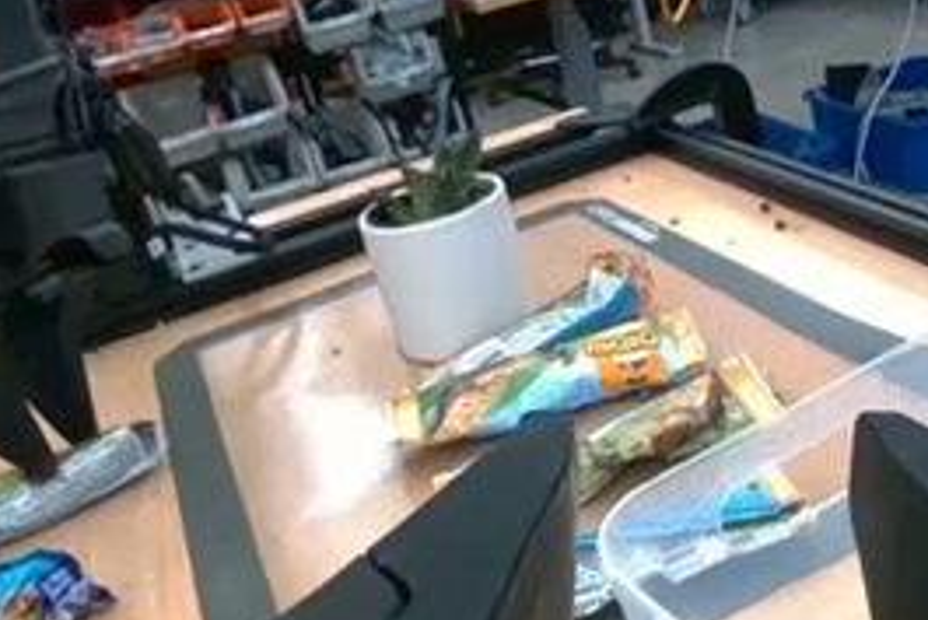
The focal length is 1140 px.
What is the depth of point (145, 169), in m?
0.694
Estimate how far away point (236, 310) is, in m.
0.695
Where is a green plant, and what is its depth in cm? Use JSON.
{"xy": [442, 187], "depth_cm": 56.4}
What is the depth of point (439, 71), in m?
2.401
